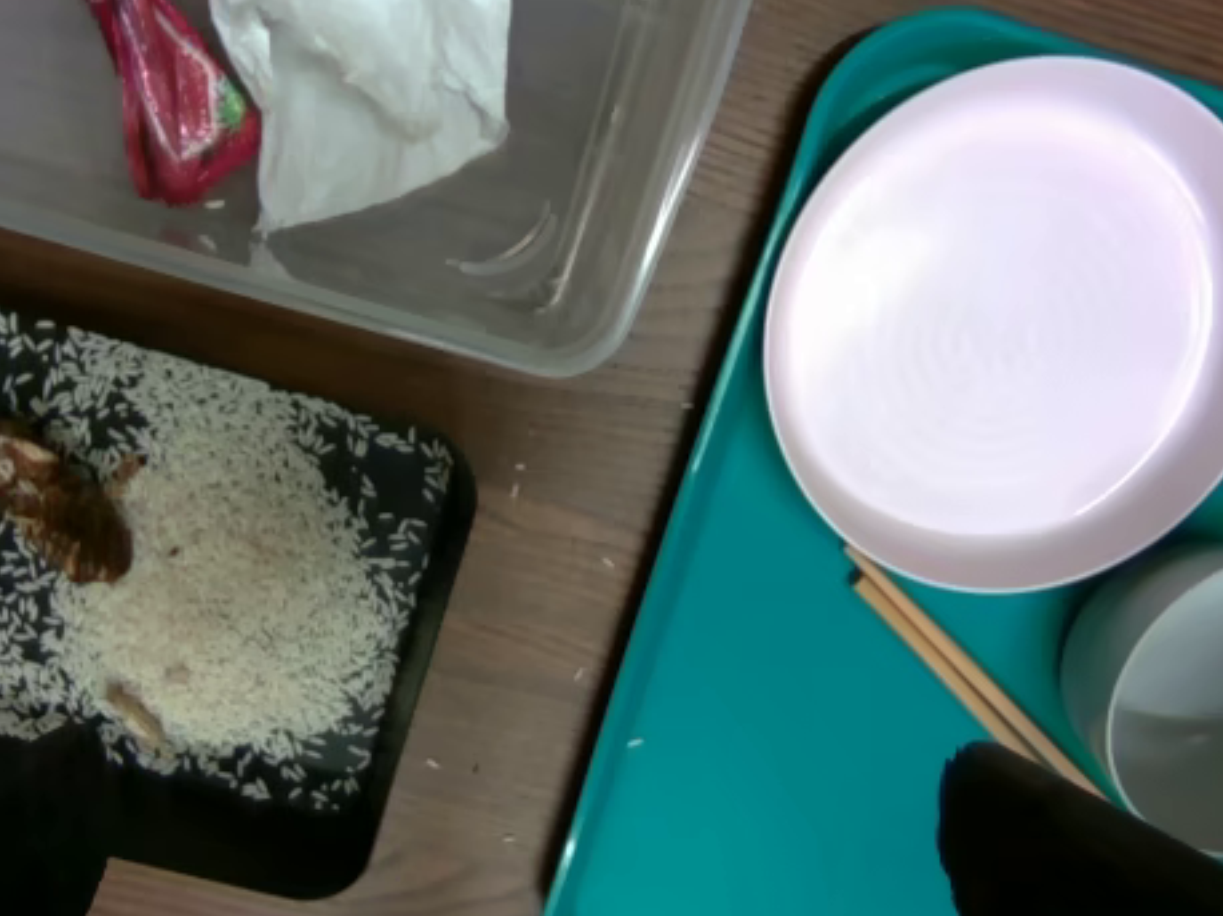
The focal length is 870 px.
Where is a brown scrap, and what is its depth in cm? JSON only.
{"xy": [62, 514], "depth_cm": 30.4}
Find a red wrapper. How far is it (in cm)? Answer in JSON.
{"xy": [193, 126], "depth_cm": 27.7}
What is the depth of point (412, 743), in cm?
35.4
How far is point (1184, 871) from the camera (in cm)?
6.5
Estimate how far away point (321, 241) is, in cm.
30.5
